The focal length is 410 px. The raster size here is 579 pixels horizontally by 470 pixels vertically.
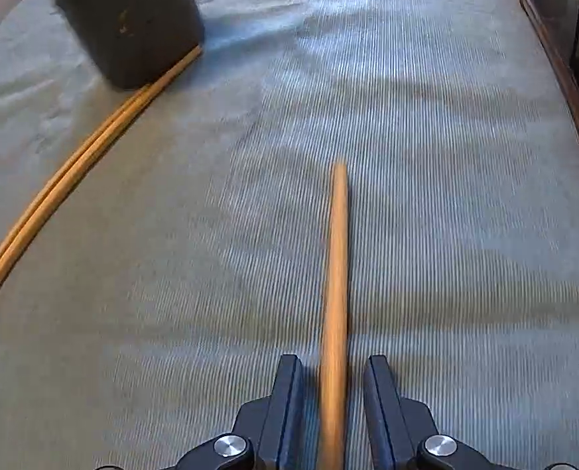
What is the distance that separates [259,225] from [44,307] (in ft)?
0.355

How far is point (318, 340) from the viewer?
13.0 centimetres

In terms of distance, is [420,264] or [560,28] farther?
[560,28]

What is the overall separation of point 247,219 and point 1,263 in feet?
0.453

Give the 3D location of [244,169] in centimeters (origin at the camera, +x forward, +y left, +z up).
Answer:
(17.1, 1.9, 2.8)

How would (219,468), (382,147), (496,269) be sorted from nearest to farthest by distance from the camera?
(219,468) < (496,269) < (382,147)

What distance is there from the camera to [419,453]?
73 millimetres

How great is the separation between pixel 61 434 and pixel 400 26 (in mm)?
257

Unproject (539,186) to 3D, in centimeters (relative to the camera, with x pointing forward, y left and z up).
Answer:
(13.9, -9.8, 2.1)

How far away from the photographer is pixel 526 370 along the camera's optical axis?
10.9 cm

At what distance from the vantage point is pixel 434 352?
0.392ft

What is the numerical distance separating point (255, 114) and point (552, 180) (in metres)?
0.135

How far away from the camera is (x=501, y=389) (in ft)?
0.355

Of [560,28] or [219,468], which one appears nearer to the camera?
[219,468]

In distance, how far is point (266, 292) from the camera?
14.2cm

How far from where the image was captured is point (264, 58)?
206mm

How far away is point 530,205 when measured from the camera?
0.446ft

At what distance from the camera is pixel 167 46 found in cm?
20.7

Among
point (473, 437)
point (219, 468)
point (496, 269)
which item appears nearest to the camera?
point (219, 468)

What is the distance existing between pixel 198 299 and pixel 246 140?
75mm

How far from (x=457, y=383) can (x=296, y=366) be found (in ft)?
0.168

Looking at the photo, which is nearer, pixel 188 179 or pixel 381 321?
pixel 381 321

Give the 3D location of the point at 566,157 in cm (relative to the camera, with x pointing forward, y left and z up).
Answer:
(14.2, -11.7, 3.5)
